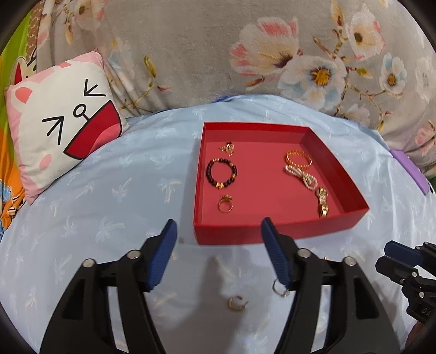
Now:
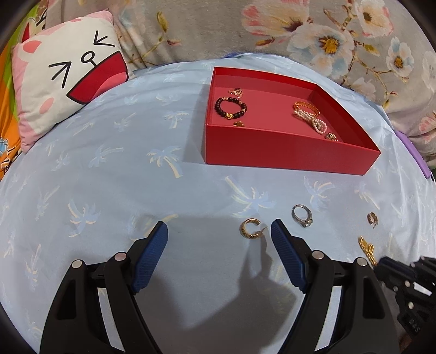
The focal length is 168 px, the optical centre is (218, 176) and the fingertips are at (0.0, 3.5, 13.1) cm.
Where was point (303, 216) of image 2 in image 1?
[282, 288]
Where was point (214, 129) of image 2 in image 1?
[200, 227]
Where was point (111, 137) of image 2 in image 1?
[111, 209]
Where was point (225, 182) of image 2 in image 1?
[215, 263]
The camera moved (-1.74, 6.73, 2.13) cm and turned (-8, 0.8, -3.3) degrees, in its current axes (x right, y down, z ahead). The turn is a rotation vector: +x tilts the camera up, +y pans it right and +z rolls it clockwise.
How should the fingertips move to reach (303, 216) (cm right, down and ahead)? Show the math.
In image 1: (282, 288)
Lens distortion: too large to triangulate
Depth ≈ 14.0 cm
Right of the camera ≈ 8.0 cm
Down from the camera ≈ 3.8 cm
Offset = (right, down, depth) - fingertips = (8.0, 3.8, 14.0) - (0.0, 3.5, 13.1) = (8.0, 0.3, 0.9) cm
Would the fingertips close on that exact spot? no
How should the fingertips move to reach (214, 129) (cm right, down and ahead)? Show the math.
In image 1: (200, 227)
Lens distortion: small
Corrected for the turn = (200, 227) rotated by (8, -0.8, 3.3) degrees = (196, 201)
Shift in y = 201 - 129 = 72 px
Pixels from centre = 201 - 176 = 25 px
Depth = (focal length * move down - pixels from centre * move ahead) / shift = (168 * 6.73 - 25 * 2.13) / 72 = (1130.64 - 53.25) / 72 = 1077.39 / 72 = 15.0 cm
Right of the camera = (x - centre x) * depth / focal length = (214 - 218) * 15.0 / 168 = -0.4 cm
Down from the camera = (y - centre y) * depth / focal length = (129 - 176) * 15.0 / 168 = -4.2 cm
Offset = (right, down, depth) - fingertips = (-0.4, -4.2, 15.0) - (0.0, 3.5, 13.1) = (-0.4, -7.7, 1.9) cm
Would the fingertips close on that exact spot? no
